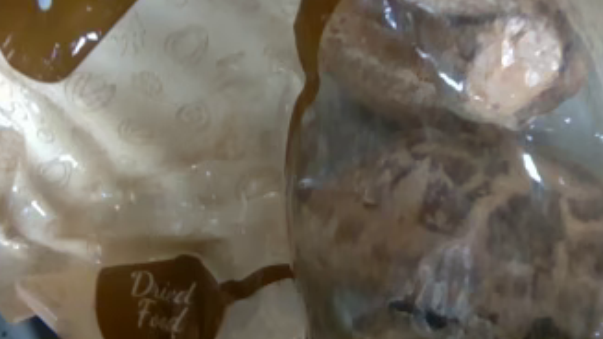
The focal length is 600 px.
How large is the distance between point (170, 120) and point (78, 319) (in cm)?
3.2

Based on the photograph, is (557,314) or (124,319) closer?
(557,314)

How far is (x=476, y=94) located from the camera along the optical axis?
73mm

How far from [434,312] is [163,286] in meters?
0.05

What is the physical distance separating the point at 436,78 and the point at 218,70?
0.03 metres

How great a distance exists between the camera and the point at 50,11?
86 mm

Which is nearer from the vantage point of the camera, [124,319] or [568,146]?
[568,146]

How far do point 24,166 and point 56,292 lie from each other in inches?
0.78

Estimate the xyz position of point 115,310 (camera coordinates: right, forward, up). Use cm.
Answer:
(-2.8, 9.5, -2.1)

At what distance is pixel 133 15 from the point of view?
8.4 cm

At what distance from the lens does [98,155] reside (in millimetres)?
95

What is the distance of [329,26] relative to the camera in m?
0.08

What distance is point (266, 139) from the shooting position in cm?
9.0

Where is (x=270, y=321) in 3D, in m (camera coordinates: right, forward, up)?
(-0.005, 0.094, -0.024)

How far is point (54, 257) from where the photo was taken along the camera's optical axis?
0.334 feet

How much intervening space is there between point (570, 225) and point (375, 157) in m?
0.03

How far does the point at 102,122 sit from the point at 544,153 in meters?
0.06

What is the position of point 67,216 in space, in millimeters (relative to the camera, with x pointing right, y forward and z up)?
(-37, 101, -7)

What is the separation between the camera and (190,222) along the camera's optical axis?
0.10m

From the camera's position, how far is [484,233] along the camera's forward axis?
74mm
